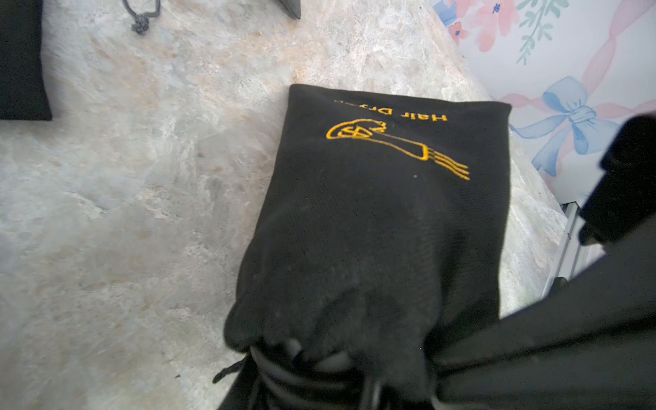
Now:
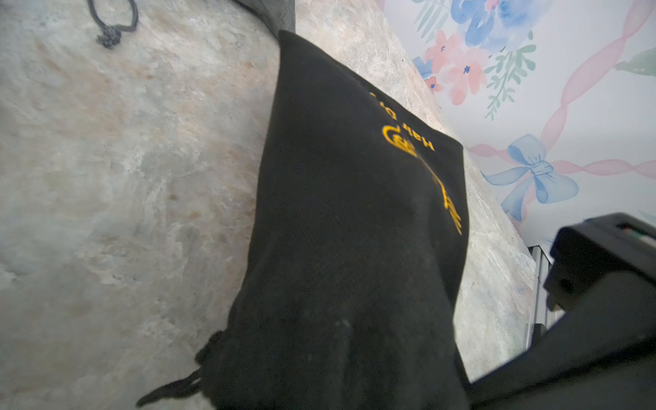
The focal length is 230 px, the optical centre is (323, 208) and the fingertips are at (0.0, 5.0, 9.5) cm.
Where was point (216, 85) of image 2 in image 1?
[229, 57]
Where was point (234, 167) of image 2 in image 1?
[247, 129]
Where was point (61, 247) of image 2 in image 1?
[127, 191]
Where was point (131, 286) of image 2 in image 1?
[175, 220]
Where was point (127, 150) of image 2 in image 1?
[163, 119]
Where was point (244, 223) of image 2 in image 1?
[257, 176]
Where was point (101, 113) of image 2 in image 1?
[141, 90]
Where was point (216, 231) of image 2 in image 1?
[235, 182]
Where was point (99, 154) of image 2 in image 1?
[144, 123]
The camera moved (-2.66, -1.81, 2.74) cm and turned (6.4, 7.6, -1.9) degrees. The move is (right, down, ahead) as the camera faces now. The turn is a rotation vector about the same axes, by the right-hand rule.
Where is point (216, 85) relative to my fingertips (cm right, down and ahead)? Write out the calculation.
Match in image 1: (229, 57)
Lens distortion: small, but non-square pixels can throw off triangulation
Depth by eye ~ 20.3 cm
Right of the camera ~ -9.4 cm
Down from the camera ~ -10.2 cm
From the fingertips = (right, down, depth) - fingertips = (-9.4, -10.2, 20.3) - (0.0, 5.0, 9.5) = (-9.4, -15.2, 10.8) cm
Between the fingers? no
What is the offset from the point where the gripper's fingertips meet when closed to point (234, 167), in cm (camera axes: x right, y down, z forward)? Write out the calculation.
Match in image 1: (247, 129)
Lens distortion: small
Without the rotation = (247, 129) rotated by (-6.4, -7.6, 1.9) degrees = (217, 150)
Shift in x = 217 - 234 = -17 px
Pixels from centre = 217 - 323 = -106 px
Depth = (focal length * move right - pixels from centre * move ahead) / shift = (230 * (-2.66) - (-106) * 2.74) / (-17) = (-611.8 - (-290.44)) / (-17) = -321.36 / (-17) = 18.9 cm
Right of the camera ~ -7.3 cm
Down from the camera ~ -3.2 cm
From the fingertips = (right, down, depth) - fingertips = (-7.3, -3.2, 18.9) - (0.0, 5.0, 9.5) = (-7.3, -8.2, 9.4) cm
Between the fingers? no
